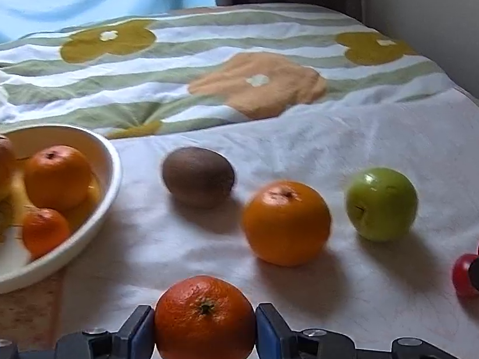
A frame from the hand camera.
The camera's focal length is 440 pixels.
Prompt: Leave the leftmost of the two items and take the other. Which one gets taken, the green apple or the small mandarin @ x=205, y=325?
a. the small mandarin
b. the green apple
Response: b

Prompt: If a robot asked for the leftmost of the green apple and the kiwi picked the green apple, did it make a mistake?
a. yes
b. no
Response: a

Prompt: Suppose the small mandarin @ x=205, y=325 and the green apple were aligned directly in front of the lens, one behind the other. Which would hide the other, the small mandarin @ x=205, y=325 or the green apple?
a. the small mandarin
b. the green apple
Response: a

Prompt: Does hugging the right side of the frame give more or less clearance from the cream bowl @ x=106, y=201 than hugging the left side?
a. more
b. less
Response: a

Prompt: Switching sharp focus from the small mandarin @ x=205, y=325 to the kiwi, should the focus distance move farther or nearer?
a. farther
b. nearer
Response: a

